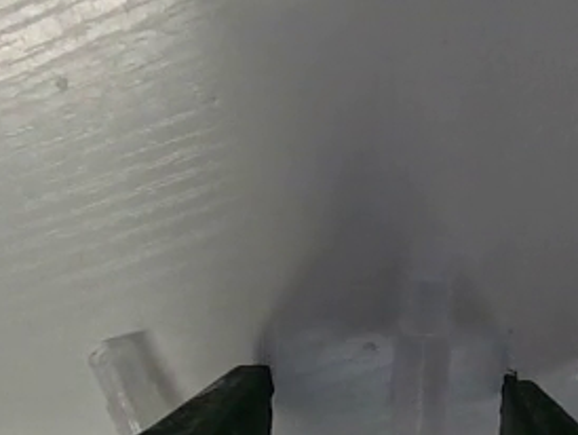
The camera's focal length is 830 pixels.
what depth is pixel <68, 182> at 6 inches
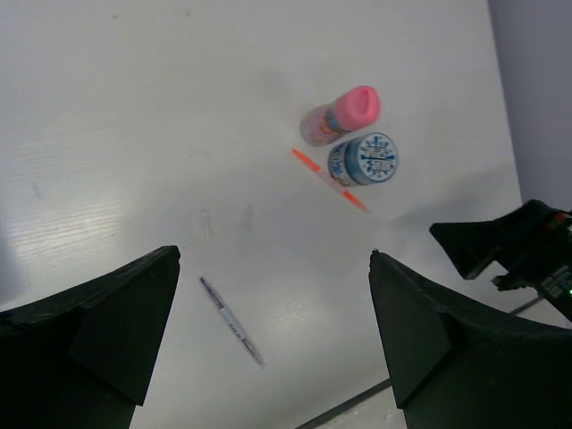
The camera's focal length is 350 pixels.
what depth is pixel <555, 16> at 22 inches
